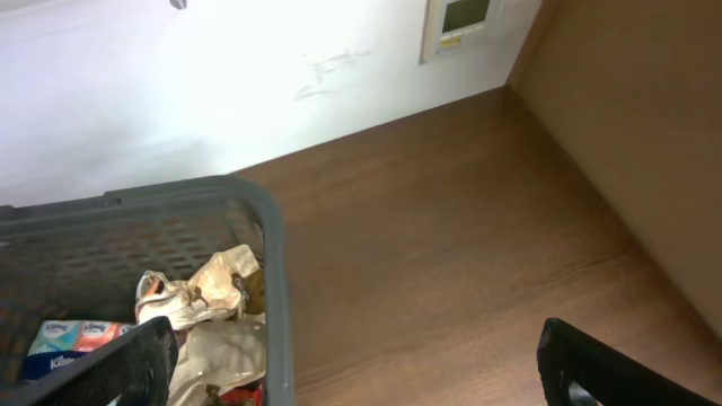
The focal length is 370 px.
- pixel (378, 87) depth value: 0.672 m
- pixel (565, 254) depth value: 0.612 m
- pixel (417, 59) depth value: 0.649 m
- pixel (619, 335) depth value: 0.547 m
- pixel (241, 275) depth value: 0.471 m
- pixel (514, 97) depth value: 0.791 m
